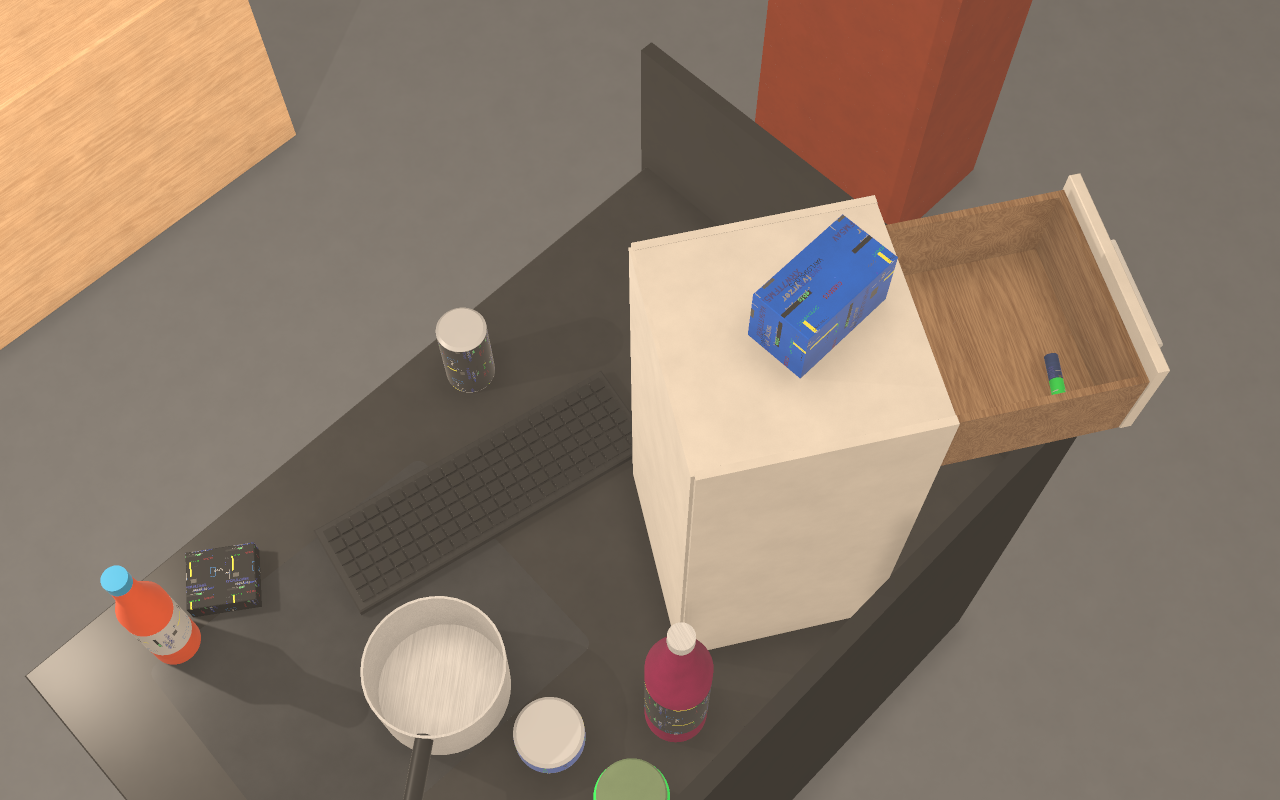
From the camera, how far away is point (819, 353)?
129.1cm

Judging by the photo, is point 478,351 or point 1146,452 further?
point 1146,452

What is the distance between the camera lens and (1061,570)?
2427 millimetres

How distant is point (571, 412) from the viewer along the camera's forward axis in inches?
73.68

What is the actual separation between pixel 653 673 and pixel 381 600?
41.7cm

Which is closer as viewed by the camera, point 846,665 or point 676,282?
point 676,282

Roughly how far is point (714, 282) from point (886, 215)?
4.627 ft

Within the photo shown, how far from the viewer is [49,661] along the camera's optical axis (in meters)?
1.737

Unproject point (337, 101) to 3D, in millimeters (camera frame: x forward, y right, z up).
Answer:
(2893, -624, 615)

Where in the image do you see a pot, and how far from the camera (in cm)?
(436,679), 172.1 cm

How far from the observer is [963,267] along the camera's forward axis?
1508 mm

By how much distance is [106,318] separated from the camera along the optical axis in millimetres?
2661

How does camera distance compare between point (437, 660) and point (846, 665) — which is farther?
point (437, 660)

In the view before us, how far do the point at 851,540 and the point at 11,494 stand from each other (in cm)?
167.6

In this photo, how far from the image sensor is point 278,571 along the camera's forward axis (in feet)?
5.871

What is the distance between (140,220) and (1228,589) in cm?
209.1

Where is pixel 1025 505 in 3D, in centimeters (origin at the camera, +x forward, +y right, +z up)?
(183.7, 50.5, -13.8)

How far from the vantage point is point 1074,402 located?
4.391ft
